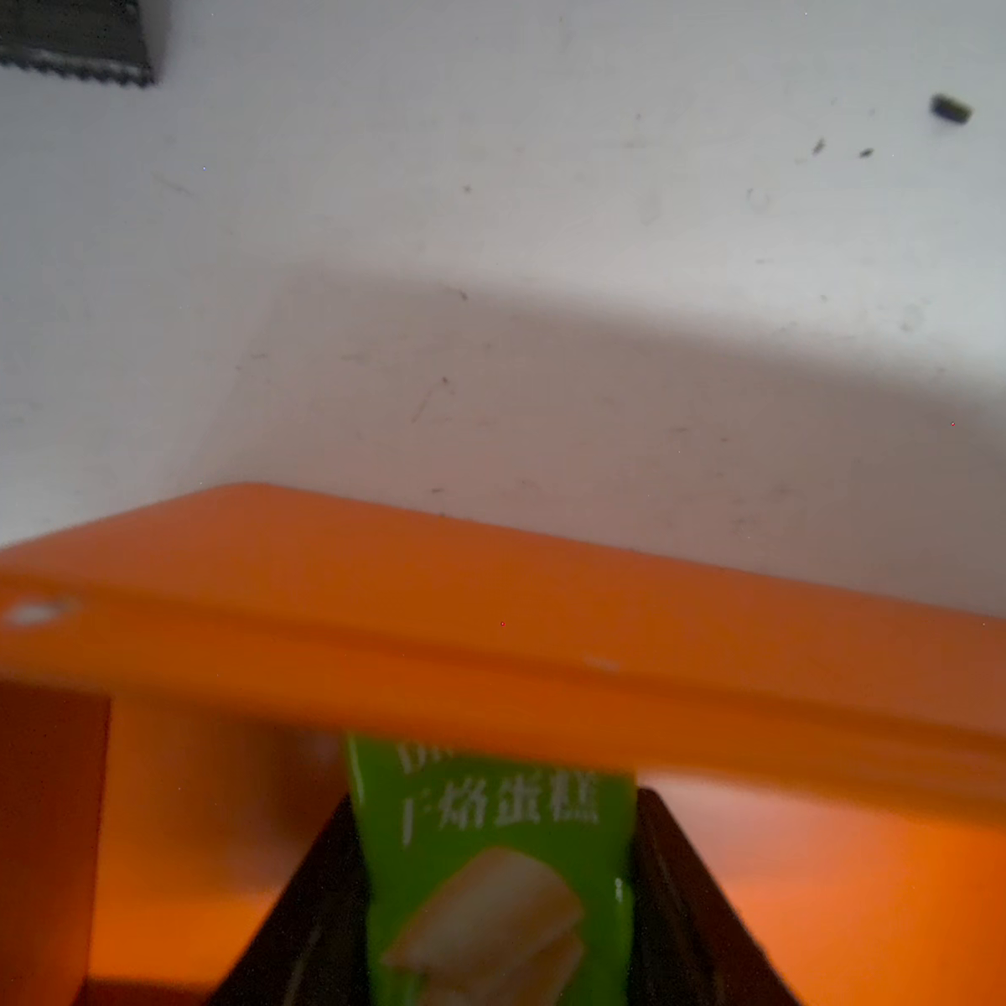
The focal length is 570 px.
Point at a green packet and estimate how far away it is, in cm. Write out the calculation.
Location: (492, 843)
Edges: (367, 870), (628, 870)
Apparent size = 628 - 367 = 261 px
Physical size: about 3.5 cm
Depth = focal length * physical size / apparent size = 570 * 3.5 / 261 = 7.6 cm
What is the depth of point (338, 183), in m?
0.088
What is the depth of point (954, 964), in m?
0.106
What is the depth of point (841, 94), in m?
0.087
